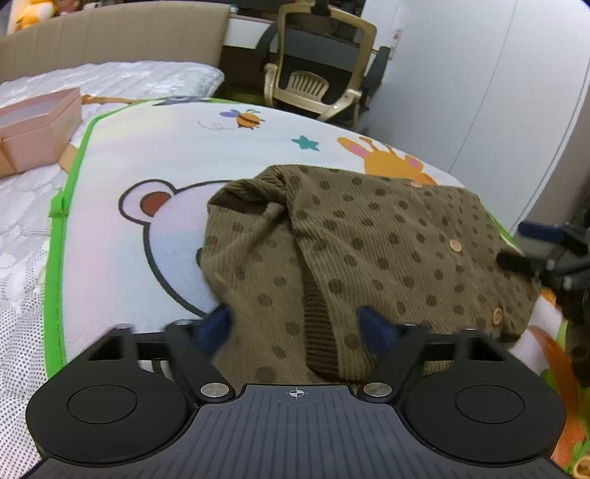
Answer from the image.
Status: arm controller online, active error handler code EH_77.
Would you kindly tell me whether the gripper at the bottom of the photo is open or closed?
It looks open.

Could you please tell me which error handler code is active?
The active error handler code is EH_77.

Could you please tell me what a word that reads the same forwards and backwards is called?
It is called a palindrome.

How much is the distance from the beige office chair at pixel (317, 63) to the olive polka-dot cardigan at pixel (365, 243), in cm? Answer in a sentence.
My estimate is 131.4 centimetres.

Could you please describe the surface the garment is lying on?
It is lying on a white mat with colourful cartoon animals and a green edge, spread over a bed.

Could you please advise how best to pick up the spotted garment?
Gently pinch a fold of the fabric and lift slowly, taking care not to pull on the buttons.

